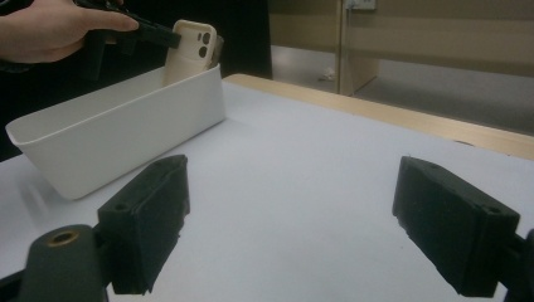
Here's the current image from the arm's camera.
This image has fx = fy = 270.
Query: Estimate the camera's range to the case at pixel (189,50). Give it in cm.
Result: 43.8 cm.
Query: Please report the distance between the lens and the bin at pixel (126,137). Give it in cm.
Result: 35.4 cm or so.
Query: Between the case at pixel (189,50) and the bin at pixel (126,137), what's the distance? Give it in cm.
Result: Estimated: 17.6 cm.
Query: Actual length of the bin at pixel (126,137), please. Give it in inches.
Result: I'd put the bin at pixel (126,137) at 9.9 in.
